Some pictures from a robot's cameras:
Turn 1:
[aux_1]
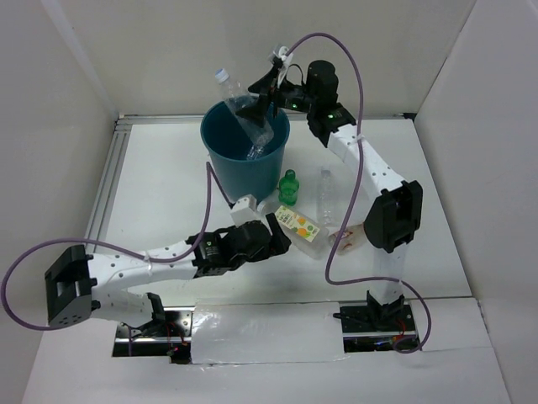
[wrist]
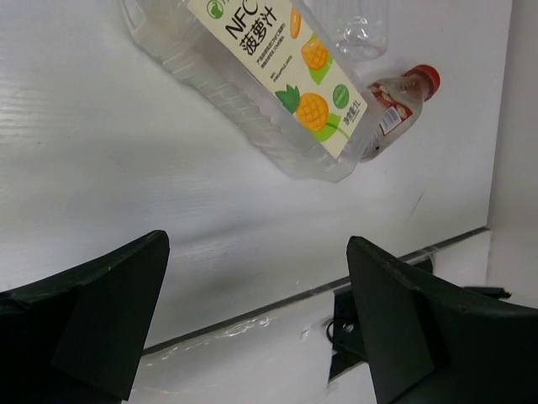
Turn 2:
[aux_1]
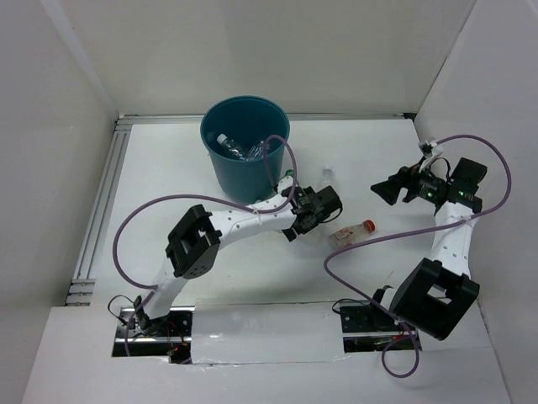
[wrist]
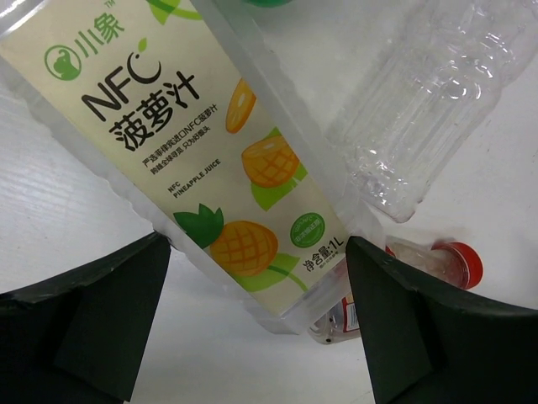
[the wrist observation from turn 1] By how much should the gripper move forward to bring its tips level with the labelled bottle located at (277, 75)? roughly 4.2 inches
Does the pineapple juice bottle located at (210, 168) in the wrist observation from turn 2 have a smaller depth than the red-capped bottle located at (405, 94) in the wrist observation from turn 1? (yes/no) yes
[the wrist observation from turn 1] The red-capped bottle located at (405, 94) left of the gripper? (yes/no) no
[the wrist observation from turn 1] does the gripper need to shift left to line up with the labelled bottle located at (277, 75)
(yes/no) no
